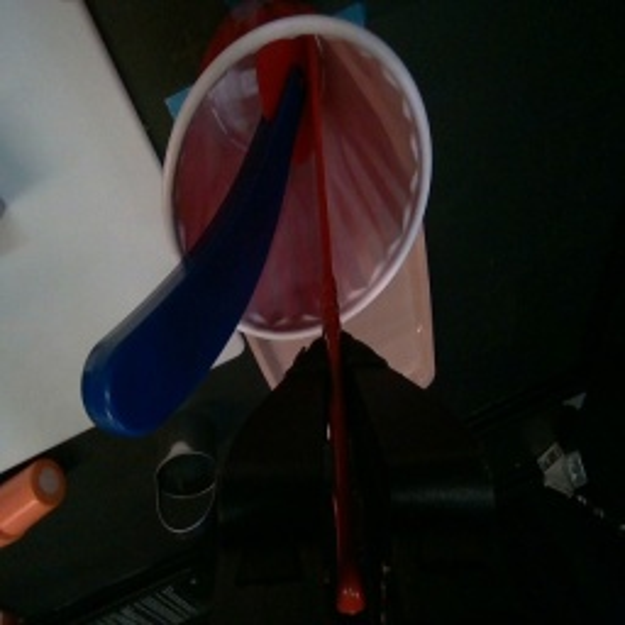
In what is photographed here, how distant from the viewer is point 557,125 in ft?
0.93

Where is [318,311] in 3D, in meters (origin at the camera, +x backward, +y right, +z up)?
(-0.180, 0.002, 0.001)

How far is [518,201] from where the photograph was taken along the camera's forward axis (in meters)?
0.31

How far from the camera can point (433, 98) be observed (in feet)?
0.81

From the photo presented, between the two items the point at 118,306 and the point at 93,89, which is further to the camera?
the point at 118,306

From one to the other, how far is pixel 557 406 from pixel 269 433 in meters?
0.50

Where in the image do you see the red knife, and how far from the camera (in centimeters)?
(338,421), 10.6 centimeters

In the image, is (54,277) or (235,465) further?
(54,277)

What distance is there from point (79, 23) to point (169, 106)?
0.05m

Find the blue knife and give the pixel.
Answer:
(201, 289)

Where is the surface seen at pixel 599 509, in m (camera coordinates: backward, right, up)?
(-0.502, 0.378, -0.195)

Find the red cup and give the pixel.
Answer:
[306,147]

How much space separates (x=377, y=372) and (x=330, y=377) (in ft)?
0.05

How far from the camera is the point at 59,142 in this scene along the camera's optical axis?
20.6cm

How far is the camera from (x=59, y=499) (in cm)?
33.8

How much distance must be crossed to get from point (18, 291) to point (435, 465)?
0.28 m

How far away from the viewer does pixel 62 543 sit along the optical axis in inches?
16.22

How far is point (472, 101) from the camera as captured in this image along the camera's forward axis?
25.5 cm

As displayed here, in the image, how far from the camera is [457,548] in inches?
2.79

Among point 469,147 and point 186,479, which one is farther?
point 186,479
